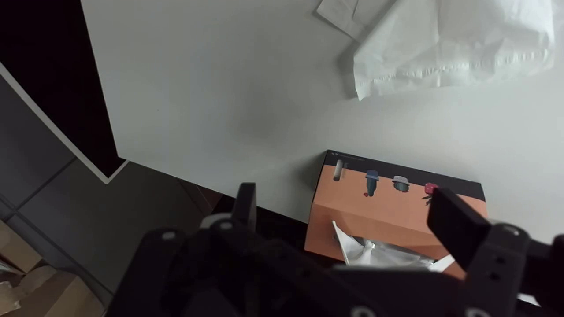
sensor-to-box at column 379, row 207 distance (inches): 17.2
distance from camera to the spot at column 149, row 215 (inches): 63.1
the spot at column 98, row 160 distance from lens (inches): 46.9
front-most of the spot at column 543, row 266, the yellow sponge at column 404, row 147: no yellow sponge in this image
